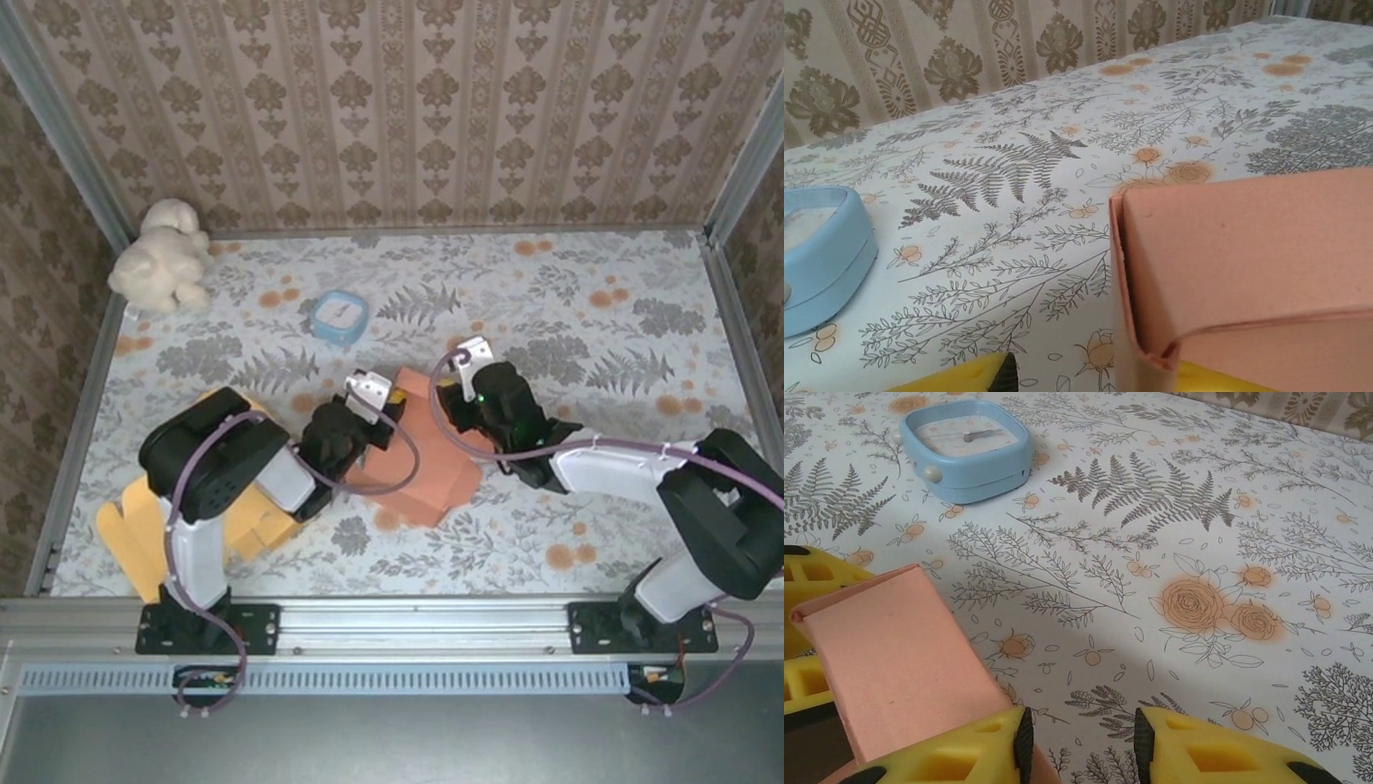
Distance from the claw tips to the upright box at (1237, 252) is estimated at 0.052 meters.
